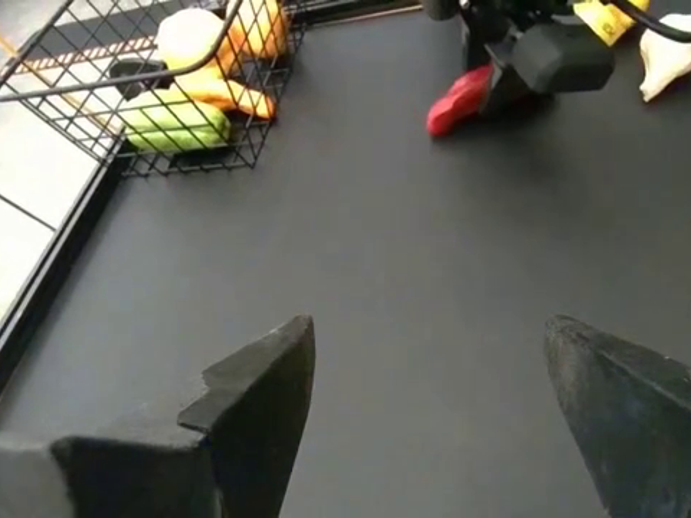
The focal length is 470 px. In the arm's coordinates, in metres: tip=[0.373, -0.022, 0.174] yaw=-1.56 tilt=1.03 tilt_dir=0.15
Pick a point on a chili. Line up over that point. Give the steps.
Chili: pixel (459, 101)
Where the gripper would land: (480, 500)
Offset right in the image ≈ 0.020 m, after correcting for the viewing angle (in raw pixels, the point is left of the landing spot)
Offset up in the image ≈ 0.295 m
Image right, in the arm's axes = (cos(yaw), sin(yaw)) = (cos(-1.56), sin(-1.56)) = (0.011, -1.000)
Image up, in the arm's axes = (-sin(yaw), cos(yaw)) = (1.000, 0.011)
Move = offset right · image right + offset up · image up = 0.020 · (0.011, -1.000) + 0.295 · (1.000, 0.011) = (0.295, -0.017) m
Goal = tip + move = (0.373, -0.022) + (0.295, -0.017) = (0.668, -0.039) m
Distance to move = √(0.295² + (-0.017)²) = 0.295 m
Already lined up (within 0.02 m)? 0.295 ≥ 0.02, so no
